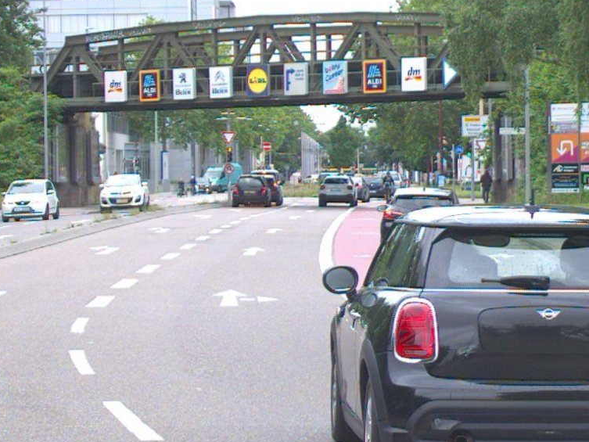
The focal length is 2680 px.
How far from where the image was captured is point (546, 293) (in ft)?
40.8

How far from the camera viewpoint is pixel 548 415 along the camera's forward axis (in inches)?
480

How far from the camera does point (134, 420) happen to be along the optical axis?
17.6 metres

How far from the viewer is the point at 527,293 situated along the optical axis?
1247cm

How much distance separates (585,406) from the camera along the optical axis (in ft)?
40.0

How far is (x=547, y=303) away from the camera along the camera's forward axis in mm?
12334

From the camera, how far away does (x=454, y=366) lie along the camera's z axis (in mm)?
12362

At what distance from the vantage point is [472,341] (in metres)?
12.4
